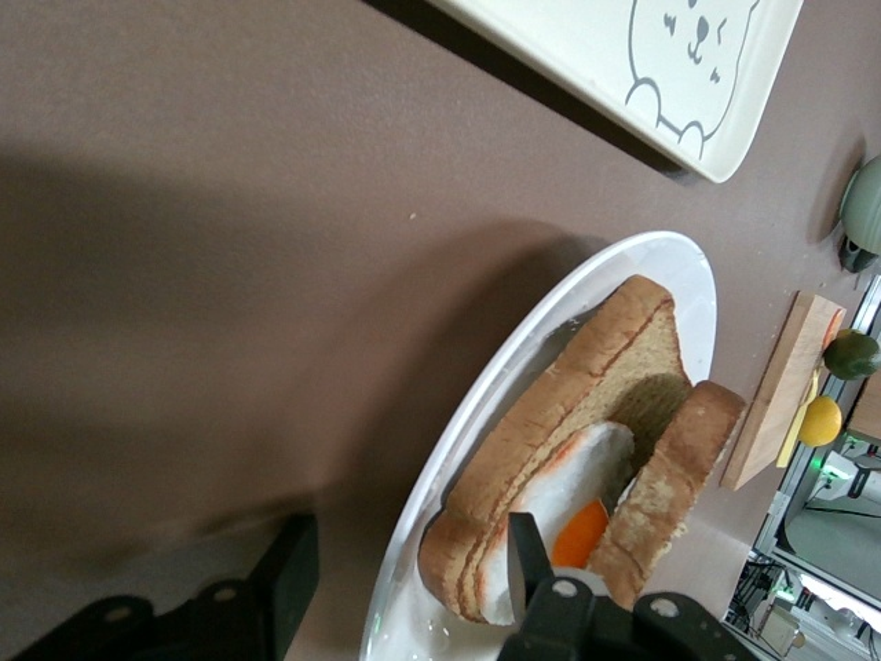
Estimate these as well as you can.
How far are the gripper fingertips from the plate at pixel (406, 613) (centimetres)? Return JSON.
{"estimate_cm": 3.2}
